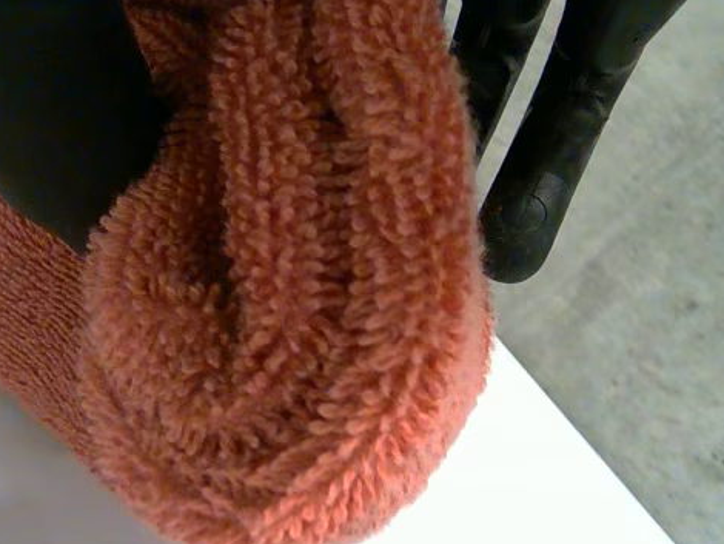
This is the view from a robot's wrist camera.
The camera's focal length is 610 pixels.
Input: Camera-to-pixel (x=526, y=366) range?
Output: The depth is 24 inches.
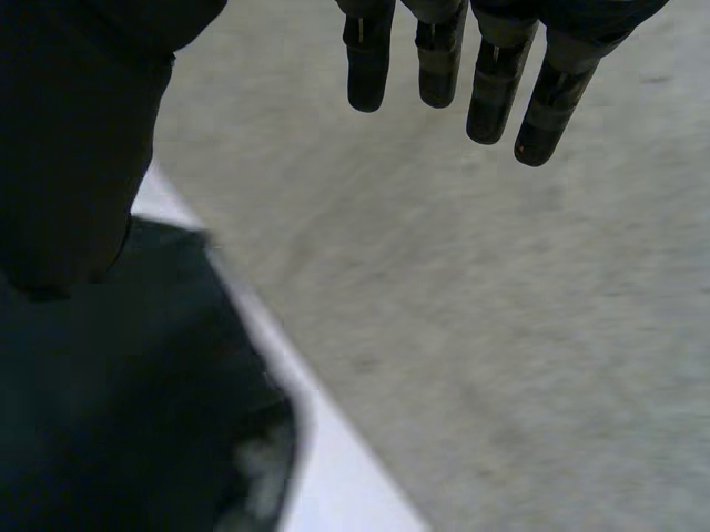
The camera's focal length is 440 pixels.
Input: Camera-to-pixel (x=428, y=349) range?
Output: The depth is 23 inches.
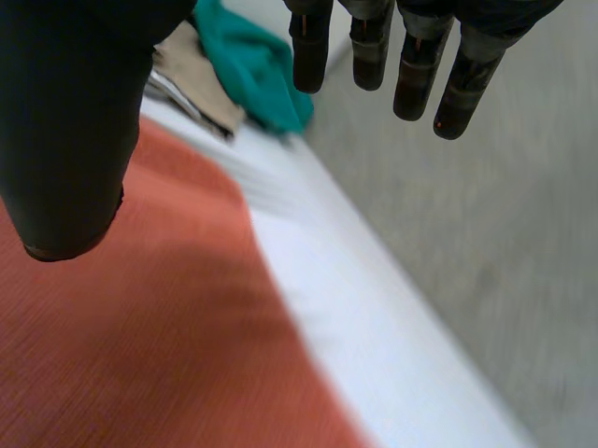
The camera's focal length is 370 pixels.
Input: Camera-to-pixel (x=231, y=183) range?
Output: The depth is 16 inches.
